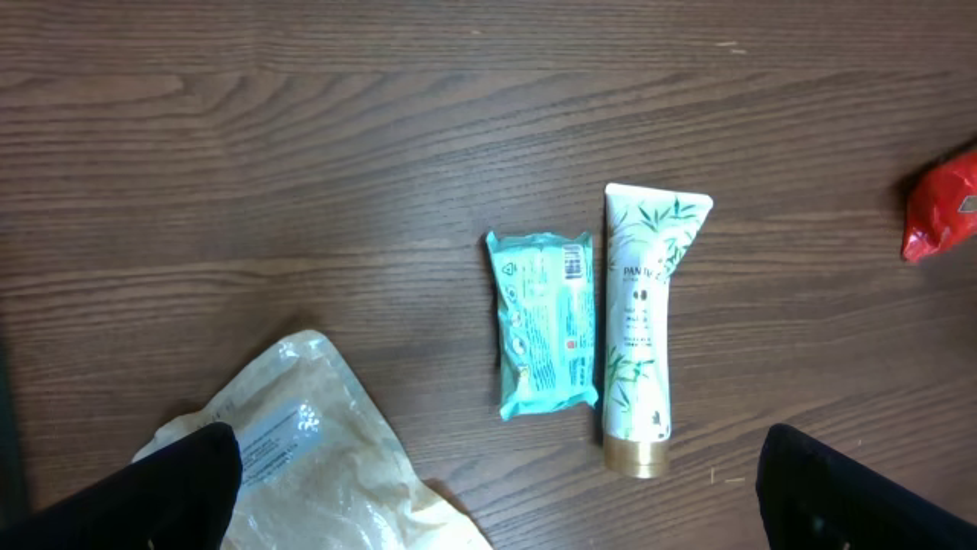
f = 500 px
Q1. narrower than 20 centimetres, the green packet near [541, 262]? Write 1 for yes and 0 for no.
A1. 1

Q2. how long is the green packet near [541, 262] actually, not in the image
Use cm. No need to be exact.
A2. ~12 centimetres

